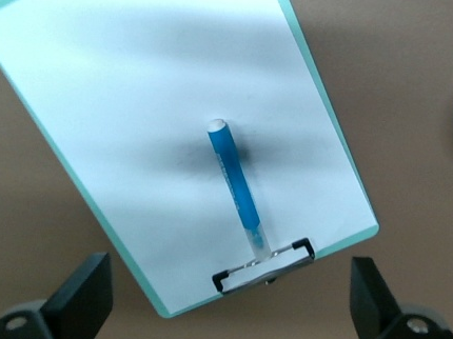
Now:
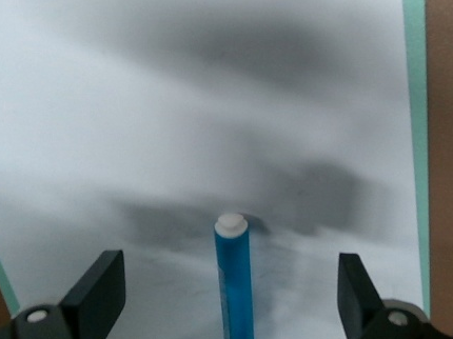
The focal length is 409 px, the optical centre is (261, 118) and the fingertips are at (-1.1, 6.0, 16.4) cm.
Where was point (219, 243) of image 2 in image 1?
[212, 138]
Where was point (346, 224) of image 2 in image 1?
[281, 107]
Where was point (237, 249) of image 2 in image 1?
[224, 137]
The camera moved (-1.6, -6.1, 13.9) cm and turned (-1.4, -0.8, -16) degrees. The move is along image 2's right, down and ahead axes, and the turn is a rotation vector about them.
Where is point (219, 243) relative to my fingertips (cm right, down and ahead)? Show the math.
Match in image 1: (212, 138)
Lens distortion: small
Corrected for the turn = (212, 138) rotated by (1.4, 0.8, 16) degrees = (216, 115)
Shift in y = 115 - 243 = -128 px
Pixels from centre = 115 - 118 = -3 px
Depth = (focal length * move down - pixels from centre * move ahead) / shift = (409 * (-6.1) - (-3) * 13.9) / (-128) = (-2494.9 - (-41.7)) / (-128) = -2453.2 / (-128) = 19.2 cm
Right of the camera = (x - centre x) * depth / focal length = (219 - 261) * 19.2 / 409 = -2.0 cm
Down from the camera = (y - centre y) * depth / focal length = (243 - 118) * 19.2 / 409 = 5.9 cm
Offset = (right, down, depth) - fingertips = (-2.0, 5.9, 19.2) - (-1.1, 6.0, 16.4) = (-0.9, -0.1, 2.8) cm
Would the fingertips close on that exact spot? no
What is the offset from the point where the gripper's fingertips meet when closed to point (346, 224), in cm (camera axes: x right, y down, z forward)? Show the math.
Match in image 1: (281, 107)
Lens distortion: small
Corrected for the turn = (281, 107) rotated by (1.4, 0.8, 16) degrees = (290, 104)
Shift in y = 104 - 224 = -120 px
Pixels from centre = 104 - 118 = -14 px
Depth = (focal length * move down - pixels from centre * move ahead) / shift = (409 * (-6.1) - (-14) * 13.9) / (-120) = (-2494.9 - (-194.6)) / (-120) = -2300.3 / (-120) = 19.2 cm
Right of the camera = (x - centre x) * depth / focal length = (346 - 261) * 19.2 / 409 = 4.0 cm
Down from the camera = (y - centre y) * depth / focal length = (224 - 118) * 19.2 / 409 = 5.0 cm
Offset = (right, down, depth) - fingertips = (4.0, 5.0, 19.2) - (-1.1, 6.0, 16.4) = (5.1, -1.0, 2.8) cm
Would the fingertips close on that exact spot? no
